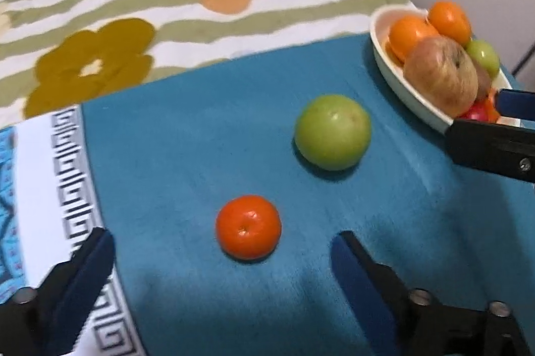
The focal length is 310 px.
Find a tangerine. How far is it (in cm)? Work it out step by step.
Location: (248, 227)
Edges: (238, 197), (259, 260)
Size in the image = √((259 − 238)² + (260 − 197)²) = 66 px
Actual size ≈ 3.7 cm
Depth = focal length × actual size ÷ size in the image = 310 × 3.7 ÷ 66 = 17.4 cm
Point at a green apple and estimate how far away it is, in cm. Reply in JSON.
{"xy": [332, 131], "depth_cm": 18.3}
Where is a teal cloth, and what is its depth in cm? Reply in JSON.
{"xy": [257, 345], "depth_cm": 15.0}
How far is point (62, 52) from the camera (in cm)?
54.8
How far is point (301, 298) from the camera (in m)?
0.166
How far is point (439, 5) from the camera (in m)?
0.252
